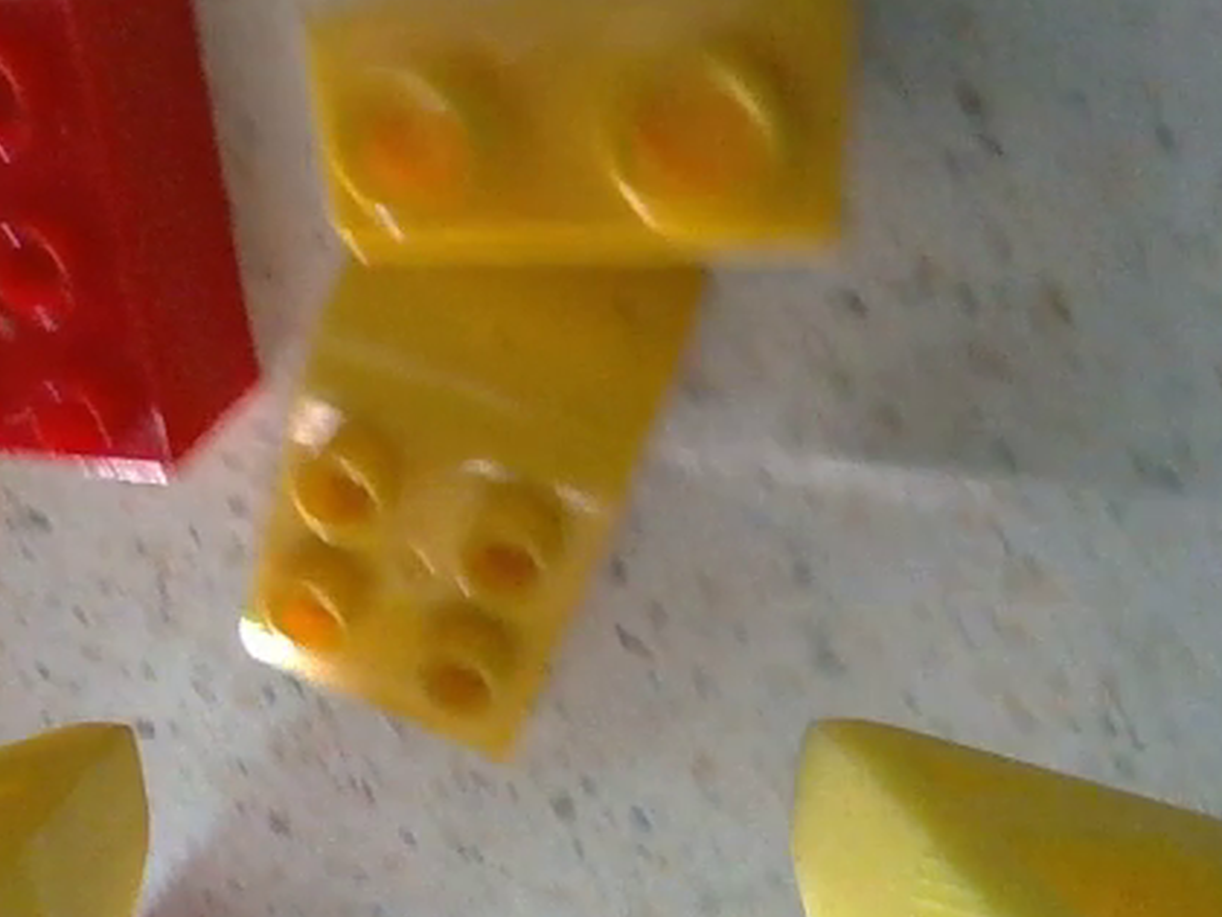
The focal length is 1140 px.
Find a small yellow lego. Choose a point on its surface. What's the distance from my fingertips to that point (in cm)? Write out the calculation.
Where the fingertips would meet: pixel (466, 778), depth ≈ 9.3 cm
Small yellow lego: pixel (475, 409), depth ≈ 10.1 cm
Forward = object depth - fingertip depth = 10.1 - 9.3 = 0.8 cm
Right of the fingertips ≈ 0.1 cm
Down from the fingertips ≈ -3.0 cm
Straight-line distance = sqrt(forward^2 + right^2 + down^2) = sqrt(0.8^2 + 0.1^2 + (-3.0)^2) = 3.1 cm
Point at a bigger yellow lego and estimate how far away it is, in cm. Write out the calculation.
Pixel: (597, 97)
Edges: (315, 113), (849, 81)
Size in pixels = sqrt((849 - 315)^2 + (113 - 81)^2) = 535 px
Actual size ≈ 3.0 cm
Depth = focal length * actual size / size in pixels = 1140 * 3.0 / 535 = 6.4 cm
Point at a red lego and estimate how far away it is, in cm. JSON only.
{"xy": [21, 138], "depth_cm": 9.8}
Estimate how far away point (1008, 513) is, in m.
0.109
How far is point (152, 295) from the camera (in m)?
0.110
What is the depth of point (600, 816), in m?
0.145
